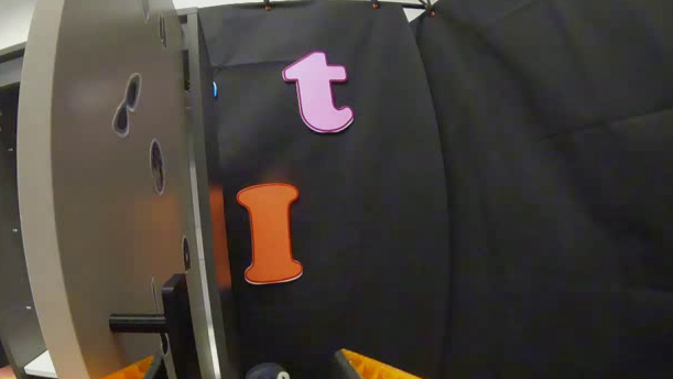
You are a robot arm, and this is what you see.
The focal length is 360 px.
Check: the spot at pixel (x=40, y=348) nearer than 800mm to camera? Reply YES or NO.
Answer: YES
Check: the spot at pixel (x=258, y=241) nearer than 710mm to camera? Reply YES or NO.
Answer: NO
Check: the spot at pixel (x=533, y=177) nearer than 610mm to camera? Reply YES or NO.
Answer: NO
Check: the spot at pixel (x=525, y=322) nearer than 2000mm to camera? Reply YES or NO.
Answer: YES
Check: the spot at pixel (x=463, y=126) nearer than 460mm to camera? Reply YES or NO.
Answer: NO
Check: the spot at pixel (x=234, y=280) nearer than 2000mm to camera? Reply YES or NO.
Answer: YES
